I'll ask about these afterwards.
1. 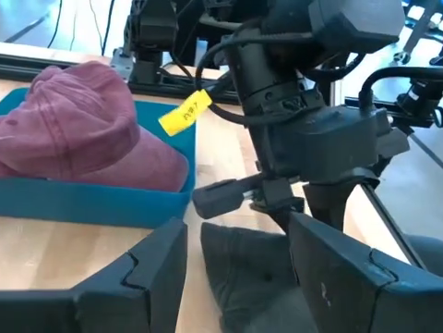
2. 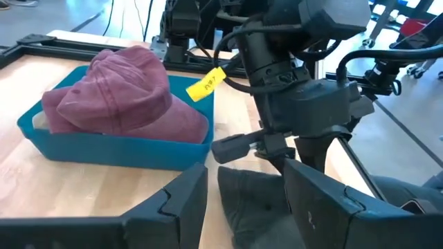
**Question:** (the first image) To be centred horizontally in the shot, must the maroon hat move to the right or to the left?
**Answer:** right

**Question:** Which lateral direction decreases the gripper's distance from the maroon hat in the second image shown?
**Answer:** left

